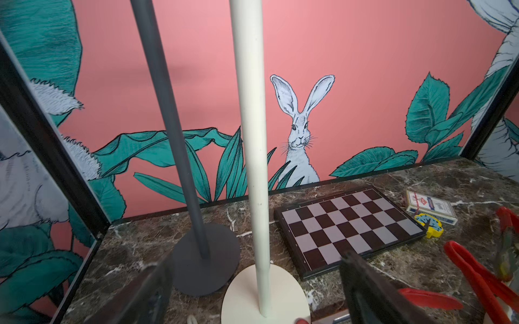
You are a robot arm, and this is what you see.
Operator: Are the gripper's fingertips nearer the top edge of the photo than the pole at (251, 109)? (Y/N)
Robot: N.
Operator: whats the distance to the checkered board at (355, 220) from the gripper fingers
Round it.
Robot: That's about 38 centimeters.
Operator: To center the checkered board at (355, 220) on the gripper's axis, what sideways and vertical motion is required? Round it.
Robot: It's 22 centimeters to the right and 20 centimeters down.
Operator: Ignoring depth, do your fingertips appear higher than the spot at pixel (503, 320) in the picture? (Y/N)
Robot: Y.
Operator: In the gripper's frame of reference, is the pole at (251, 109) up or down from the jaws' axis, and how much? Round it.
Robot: For the arm to point straight at the pole at (251, 109), its up/down shift in the gripper frame is 6 centimeters up.
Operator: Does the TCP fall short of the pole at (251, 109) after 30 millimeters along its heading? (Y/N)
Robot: Y
